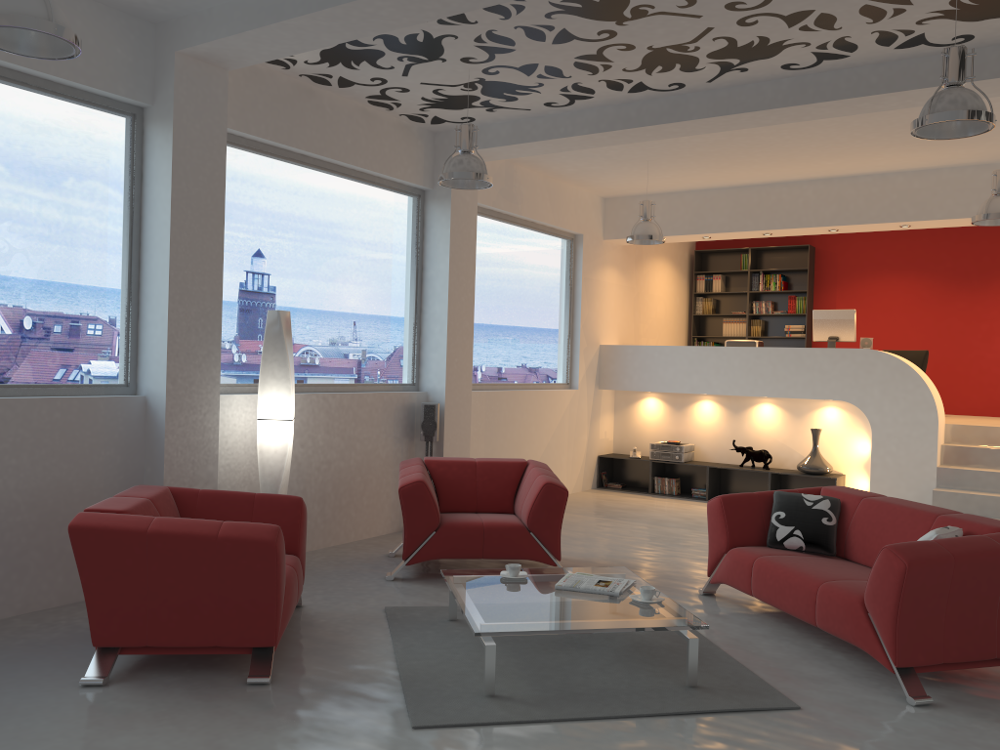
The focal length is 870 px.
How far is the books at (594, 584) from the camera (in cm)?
461.4
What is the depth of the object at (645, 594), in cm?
437.1
